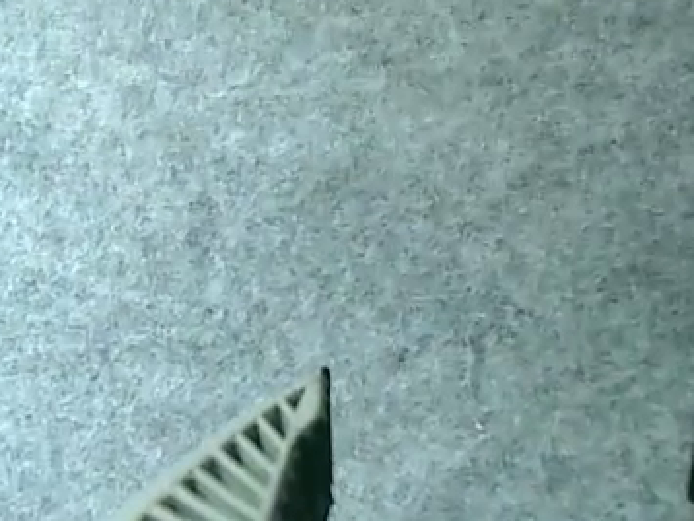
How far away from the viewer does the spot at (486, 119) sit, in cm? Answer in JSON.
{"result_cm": 21.0}
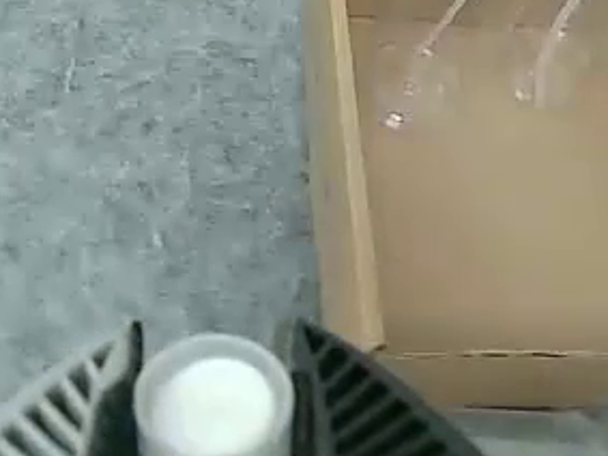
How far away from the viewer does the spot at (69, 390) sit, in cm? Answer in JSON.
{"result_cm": 11.4}
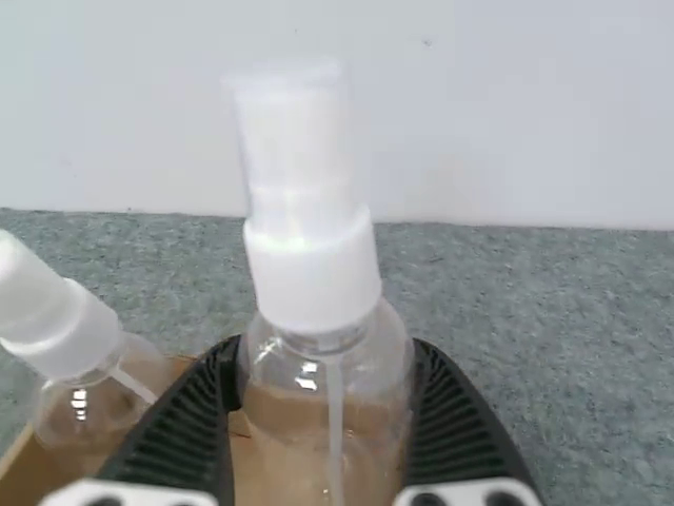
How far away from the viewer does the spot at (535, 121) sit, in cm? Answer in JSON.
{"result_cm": 34.7}
